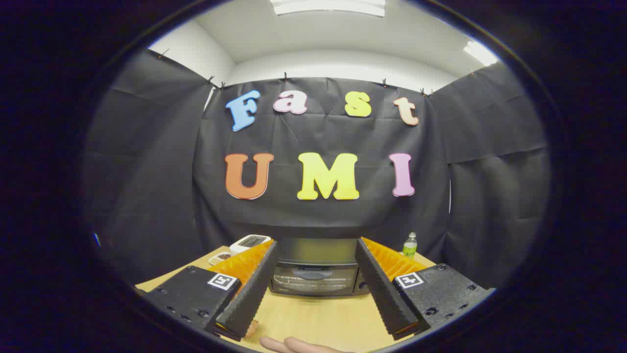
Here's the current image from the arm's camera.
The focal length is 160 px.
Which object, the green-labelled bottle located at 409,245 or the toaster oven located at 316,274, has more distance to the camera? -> green-labelled bottle
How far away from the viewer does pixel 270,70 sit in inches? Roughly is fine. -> 43
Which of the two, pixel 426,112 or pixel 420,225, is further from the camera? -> pixel 426,112
